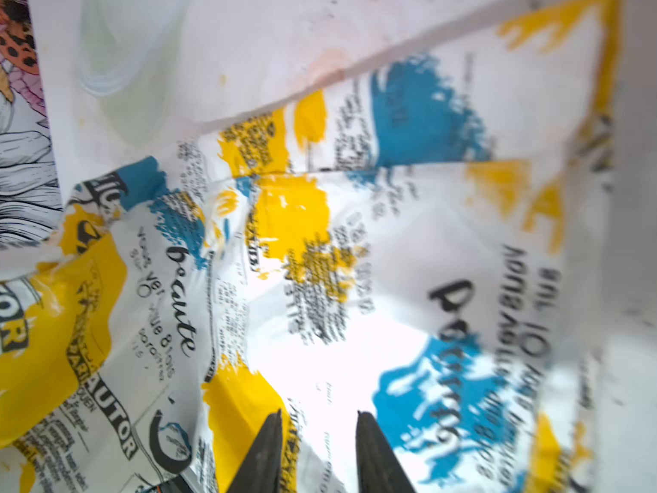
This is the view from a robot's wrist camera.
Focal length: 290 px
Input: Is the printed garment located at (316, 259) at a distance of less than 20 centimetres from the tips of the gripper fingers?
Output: yes
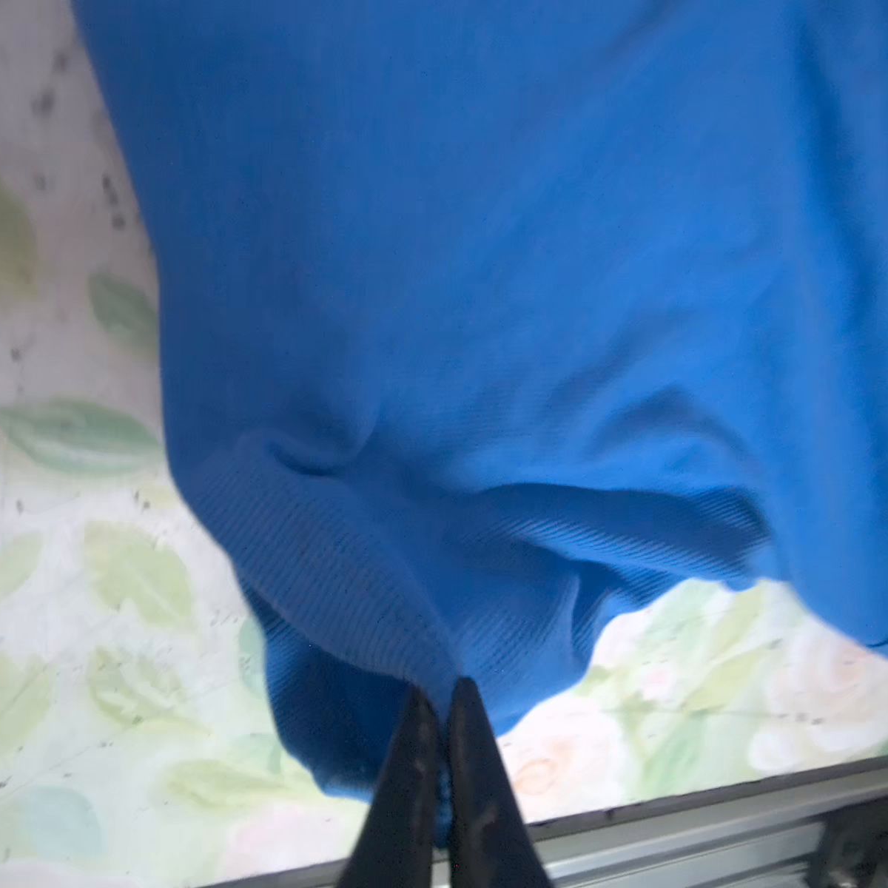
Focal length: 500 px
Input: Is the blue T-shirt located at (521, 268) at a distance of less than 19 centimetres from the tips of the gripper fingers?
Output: yes
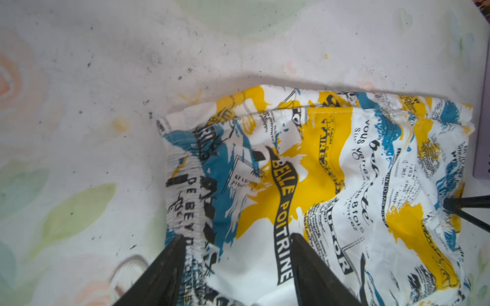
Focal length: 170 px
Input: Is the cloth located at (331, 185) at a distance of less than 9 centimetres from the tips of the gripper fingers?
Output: no
